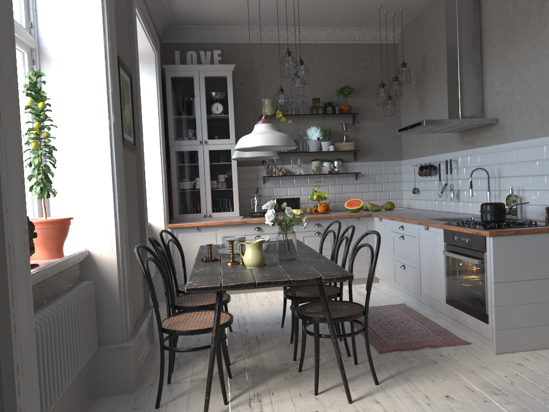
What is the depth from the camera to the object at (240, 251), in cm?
306.4
